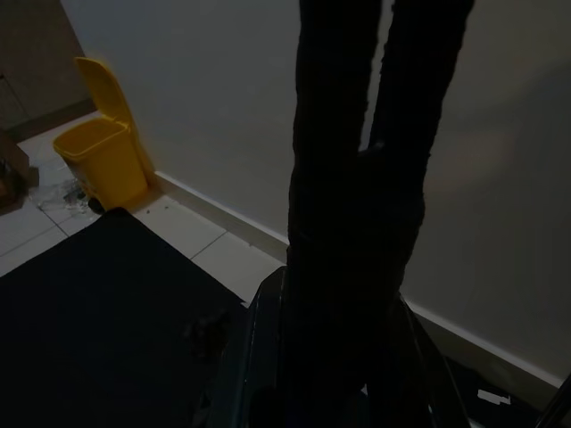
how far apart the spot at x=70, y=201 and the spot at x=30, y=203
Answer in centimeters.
16.4 cm
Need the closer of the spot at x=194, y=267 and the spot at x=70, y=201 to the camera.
the spot at x=194, y=267
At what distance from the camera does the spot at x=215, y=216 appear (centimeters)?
108.9 cm
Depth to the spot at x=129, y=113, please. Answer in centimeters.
112.0 cm
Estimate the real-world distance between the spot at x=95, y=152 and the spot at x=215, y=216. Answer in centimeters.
41.3 cm
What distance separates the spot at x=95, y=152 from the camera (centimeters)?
108.9 cm
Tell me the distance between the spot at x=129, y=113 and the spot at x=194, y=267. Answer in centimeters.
53.4 cm
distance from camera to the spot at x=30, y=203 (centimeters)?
128.6 cm
